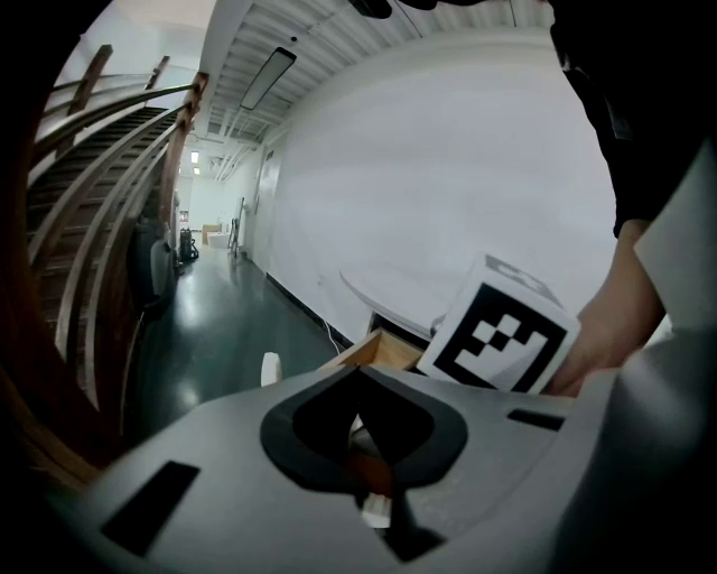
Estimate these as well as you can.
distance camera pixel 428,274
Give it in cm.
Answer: 82 cm, roughly.
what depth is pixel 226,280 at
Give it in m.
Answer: Pixel 226,280 sits about 1.83 m away.
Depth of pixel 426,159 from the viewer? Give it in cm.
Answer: Roughly 76 cm from the viewpoint.
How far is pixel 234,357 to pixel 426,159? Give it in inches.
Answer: It comes to 63 in.
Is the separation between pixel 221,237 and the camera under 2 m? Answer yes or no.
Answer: no
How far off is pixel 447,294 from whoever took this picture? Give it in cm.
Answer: Somewhere near 76 cm.
